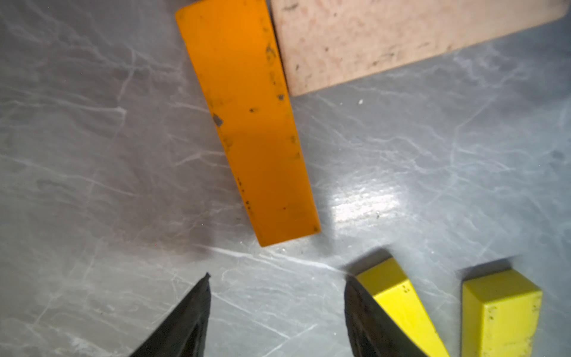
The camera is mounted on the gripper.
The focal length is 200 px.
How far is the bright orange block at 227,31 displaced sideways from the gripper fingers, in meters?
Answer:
It's 0.016m to the left.
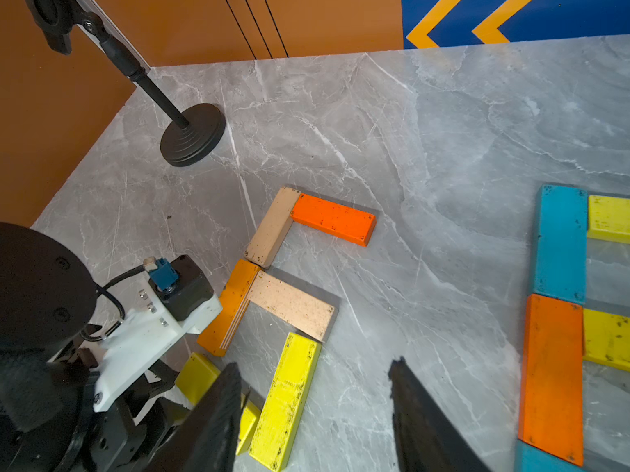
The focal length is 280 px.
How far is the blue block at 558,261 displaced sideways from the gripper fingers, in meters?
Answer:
It's 0.179m to the right.
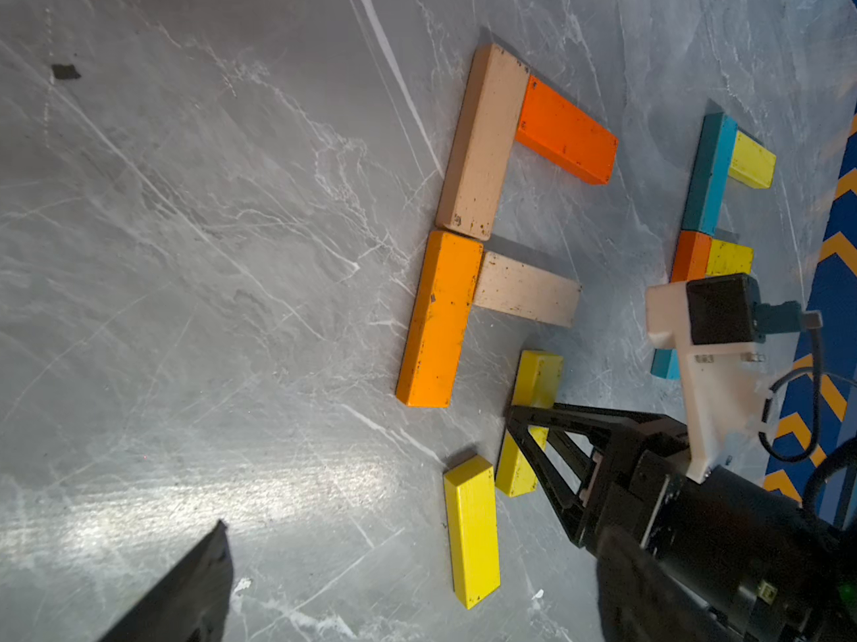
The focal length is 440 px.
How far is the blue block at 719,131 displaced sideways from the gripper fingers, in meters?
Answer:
It's 0.246m to the right.
